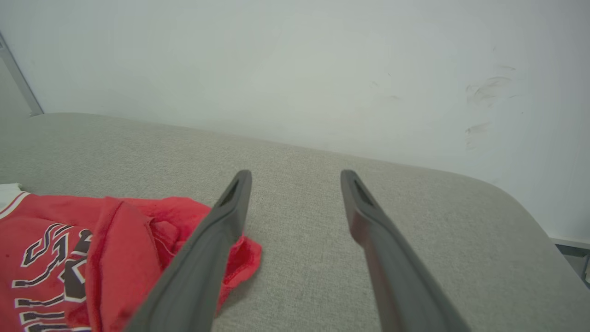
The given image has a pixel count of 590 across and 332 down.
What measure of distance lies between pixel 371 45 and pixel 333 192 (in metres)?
0.355

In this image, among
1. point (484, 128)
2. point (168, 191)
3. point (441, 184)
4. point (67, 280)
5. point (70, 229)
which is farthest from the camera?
point (484, 128)

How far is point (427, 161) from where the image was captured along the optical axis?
60.4cm

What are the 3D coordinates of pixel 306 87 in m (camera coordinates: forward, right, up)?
(0.568, 0.032, 0.191)

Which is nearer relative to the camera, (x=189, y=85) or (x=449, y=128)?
(x=449, y=128)

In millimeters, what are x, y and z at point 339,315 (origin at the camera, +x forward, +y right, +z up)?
(201, 42, -139)

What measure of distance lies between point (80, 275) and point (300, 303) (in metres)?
0.187

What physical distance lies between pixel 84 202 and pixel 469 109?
2.395 feet

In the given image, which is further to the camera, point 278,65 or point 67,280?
point 278,65

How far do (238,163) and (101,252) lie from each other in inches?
8.84

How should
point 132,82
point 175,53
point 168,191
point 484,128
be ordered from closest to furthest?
point 168,191 → point 484,128 → point 175,53 → point 132,82

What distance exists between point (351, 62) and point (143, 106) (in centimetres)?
65.1

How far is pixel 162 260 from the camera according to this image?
0.618 feet

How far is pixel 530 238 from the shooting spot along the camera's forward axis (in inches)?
11.56

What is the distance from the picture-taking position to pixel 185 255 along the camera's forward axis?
0.067m

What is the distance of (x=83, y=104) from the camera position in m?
0.772

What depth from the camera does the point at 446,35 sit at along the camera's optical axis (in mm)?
445

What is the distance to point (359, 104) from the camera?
1.847 ft

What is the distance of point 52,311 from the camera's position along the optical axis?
0.180 metres

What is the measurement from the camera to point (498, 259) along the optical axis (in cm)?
26.0

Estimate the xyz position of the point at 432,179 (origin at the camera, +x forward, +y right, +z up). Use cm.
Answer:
(38.9, 24.4, -2.9)

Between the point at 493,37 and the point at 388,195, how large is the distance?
40.3 centimetres

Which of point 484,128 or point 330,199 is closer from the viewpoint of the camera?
point 330,199
